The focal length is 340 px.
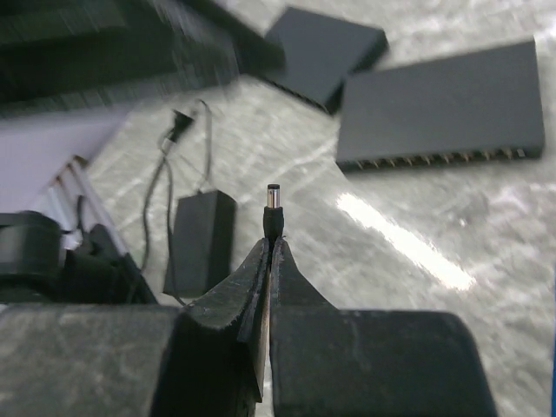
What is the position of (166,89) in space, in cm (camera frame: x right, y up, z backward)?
(-3.6, 3.6, -10.3)

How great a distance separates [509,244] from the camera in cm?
24.7

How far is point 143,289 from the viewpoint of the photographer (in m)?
0.397

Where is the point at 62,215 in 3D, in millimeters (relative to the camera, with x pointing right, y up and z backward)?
(-354, -14, -542)

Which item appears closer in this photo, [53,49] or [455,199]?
[53,49]

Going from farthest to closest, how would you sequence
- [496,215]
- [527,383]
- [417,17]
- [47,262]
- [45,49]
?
[417,17]
[47,262]
[496,215]
[527,383]
[45,49]

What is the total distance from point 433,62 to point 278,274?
0.287 meters

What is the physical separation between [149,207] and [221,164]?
11.9 centimetres

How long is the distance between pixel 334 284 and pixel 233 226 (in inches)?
5.13

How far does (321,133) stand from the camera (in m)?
0.366

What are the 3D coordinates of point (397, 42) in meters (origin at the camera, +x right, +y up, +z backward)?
(0.122, 0.178, -0.367)

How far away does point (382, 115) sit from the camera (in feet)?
1.012

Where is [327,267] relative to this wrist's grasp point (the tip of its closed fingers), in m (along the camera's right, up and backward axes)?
(0.044, -0.035, -0.156)

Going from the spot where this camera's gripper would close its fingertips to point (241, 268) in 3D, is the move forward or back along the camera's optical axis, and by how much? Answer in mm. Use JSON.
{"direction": "back", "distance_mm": 41}

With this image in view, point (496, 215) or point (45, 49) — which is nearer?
point (45, 49)

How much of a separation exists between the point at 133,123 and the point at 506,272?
54.4 centimetres

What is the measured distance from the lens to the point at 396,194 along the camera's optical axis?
0.301 m

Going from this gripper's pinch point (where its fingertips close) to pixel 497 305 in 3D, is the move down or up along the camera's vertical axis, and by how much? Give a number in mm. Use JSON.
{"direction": "down", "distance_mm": 50}

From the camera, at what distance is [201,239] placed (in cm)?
33.8

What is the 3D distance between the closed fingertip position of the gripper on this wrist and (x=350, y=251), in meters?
0.166

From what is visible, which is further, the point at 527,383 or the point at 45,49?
the point at 527,383

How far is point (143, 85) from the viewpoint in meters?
0.103

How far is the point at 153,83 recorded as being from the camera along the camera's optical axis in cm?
10.2

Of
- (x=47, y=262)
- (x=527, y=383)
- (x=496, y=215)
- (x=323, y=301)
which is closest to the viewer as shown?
(x=323, y=301)

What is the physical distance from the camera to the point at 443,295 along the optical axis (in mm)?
254

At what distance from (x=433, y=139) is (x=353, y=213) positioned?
0.092m

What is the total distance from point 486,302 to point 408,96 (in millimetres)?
181
